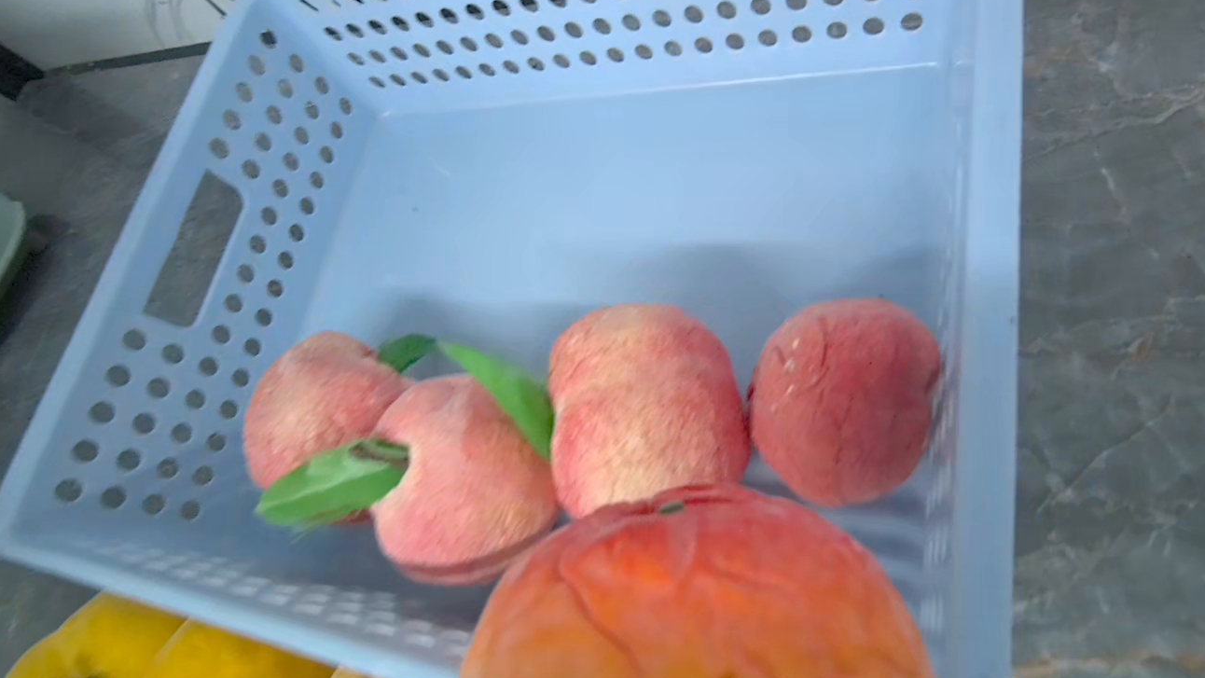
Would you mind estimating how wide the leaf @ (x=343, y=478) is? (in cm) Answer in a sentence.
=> From the image, the width of the leaf @ (x=343, y=478) is estimated at 2.1 cm.
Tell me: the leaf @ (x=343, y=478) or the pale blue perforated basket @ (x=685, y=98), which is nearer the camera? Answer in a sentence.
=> Weighing the leaf @ (x=343, y=478) against the pale blue perforated basket @ (x=685, y=98) for camera distance, the nearer is the leaf.
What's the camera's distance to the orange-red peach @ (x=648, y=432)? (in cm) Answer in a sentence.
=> The camera sees the orange-red peach @ (x=648, y=432) at a depth of 17.8 cm.
